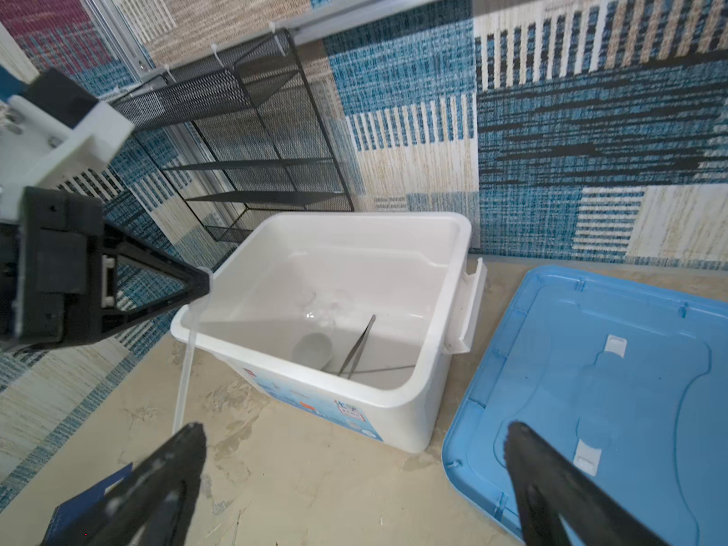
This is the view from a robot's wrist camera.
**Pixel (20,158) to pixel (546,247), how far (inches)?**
24.2 in.

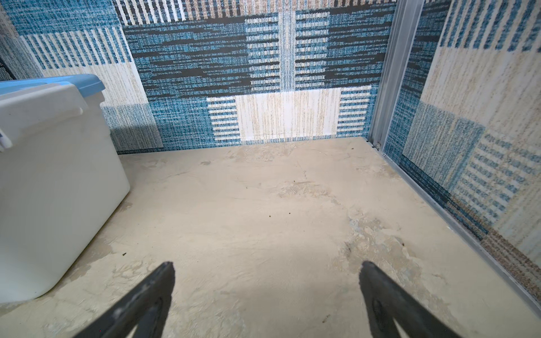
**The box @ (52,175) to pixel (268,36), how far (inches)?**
16.0 in.

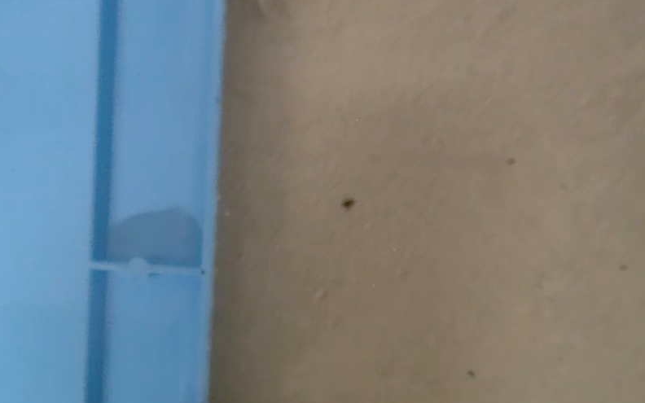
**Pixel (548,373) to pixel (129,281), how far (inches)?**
2.9 in.

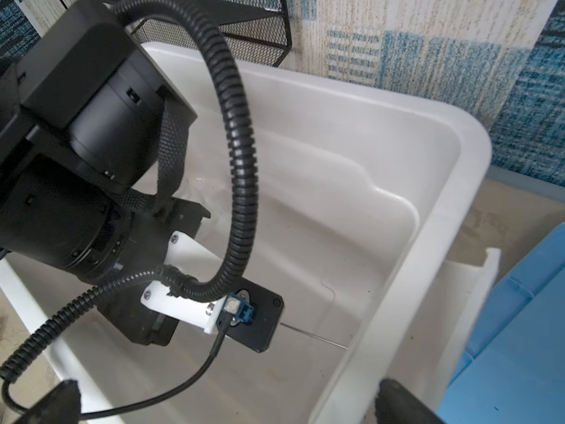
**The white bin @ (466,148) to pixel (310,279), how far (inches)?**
7.4 in.

